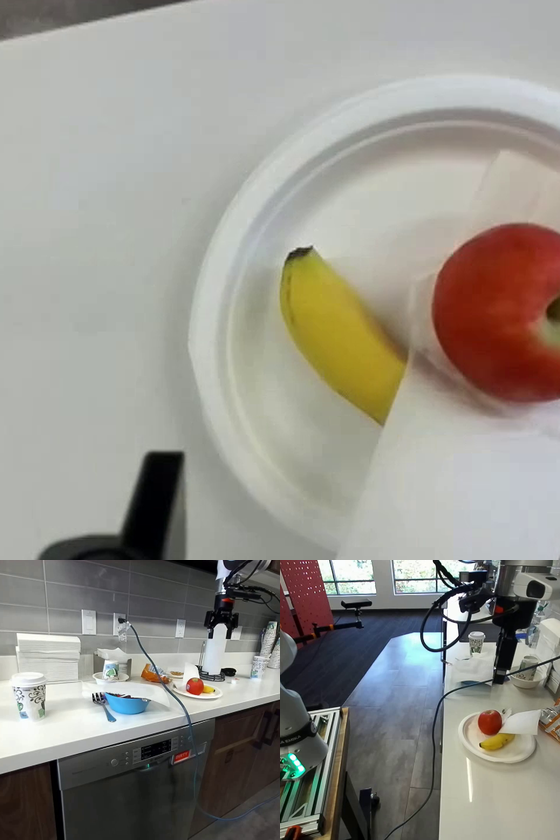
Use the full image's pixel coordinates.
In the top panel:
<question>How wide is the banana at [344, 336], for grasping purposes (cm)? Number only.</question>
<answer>3.5</answer>
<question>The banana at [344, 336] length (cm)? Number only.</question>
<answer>7.4</answer>
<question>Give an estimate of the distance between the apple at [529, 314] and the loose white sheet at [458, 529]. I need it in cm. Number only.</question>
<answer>8.8</answer>
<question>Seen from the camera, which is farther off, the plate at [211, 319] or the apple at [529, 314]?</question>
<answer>plate</answer>
